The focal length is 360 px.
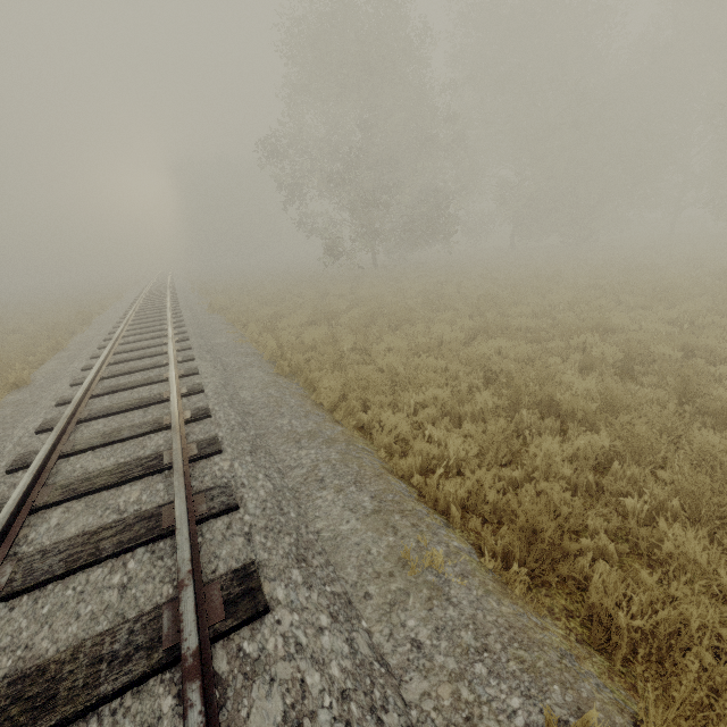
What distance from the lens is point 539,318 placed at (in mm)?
10945

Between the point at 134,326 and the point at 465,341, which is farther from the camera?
the point at 134,326

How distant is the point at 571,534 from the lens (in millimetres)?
3781

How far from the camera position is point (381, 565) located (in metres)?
3.02

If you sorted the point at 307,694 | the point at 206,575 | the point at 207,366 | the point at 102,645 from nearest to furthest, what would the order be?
the point at 307,694 < the point at 102,645 < the point at 206,575 < the point at 207,366

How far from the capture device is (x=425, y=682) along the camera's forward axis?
221cm

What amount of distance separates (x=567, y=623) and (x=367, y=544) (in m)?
1.67

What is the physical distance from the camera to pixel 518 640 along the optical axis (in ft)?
7.89

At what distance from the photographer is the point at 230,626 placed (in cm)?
244

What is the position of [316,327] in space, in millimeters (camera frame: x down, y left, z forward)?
(-1264, 1665, 12836)

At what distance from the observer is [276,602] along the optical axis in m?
2.63

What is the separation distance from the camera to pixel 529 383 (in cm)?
577

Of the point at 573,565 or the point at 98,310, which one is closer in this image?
the point at 573,565

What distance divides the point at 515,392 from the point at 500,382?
1.33 m

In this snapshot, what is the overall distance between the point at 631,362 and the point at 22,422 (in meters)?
11.6

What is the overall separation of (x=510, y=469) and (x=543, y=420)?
66.3 inches

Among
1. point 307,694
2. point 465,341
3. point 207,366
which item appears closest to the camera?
point 307,694

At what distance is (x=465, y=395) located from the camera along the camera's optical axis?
6.44 meters

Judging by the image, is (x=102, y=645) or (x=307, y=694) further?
(x=102, y=645)

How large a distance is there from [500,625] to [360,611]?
0.98m
